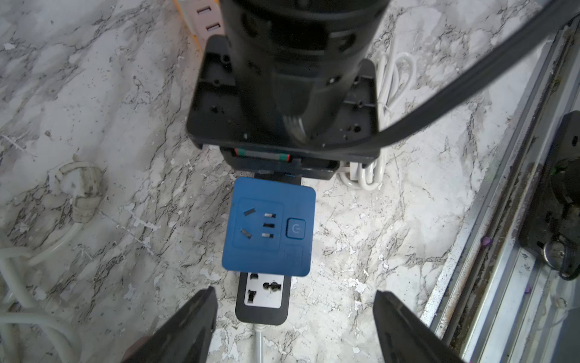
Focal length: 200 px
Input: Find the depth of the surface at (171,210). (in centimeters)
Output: I'd estimate 22.6 cm.
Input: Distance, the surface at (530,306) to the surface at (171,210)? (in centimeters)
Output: About 42.3 cm.
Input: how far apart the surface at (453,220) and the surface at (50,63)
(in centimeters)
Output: I get 52.0 cm.
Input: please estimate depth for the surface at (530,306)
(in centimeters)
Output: Close to 23.4 cm.
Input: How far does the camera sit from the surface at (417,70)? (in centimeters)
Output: It's 28.2 cm away.
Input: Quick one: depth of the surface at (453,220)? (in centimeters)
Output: Depth: 25.0 cm.
